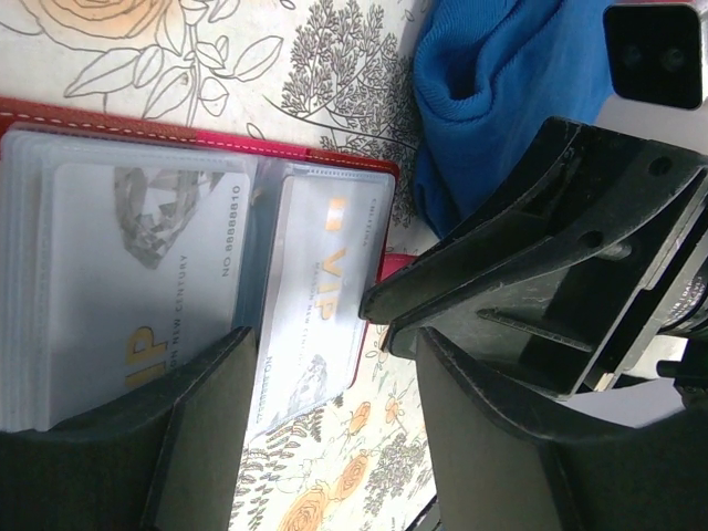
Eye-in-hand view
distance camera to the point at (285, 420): 18.4 cm
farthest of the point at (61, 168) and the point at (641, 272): The point at (641, 272)
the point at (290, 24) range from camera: 13.8 cm
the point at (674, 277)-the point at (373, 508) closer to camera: The point at (674, 277)
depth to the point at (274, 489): 20.3 cm
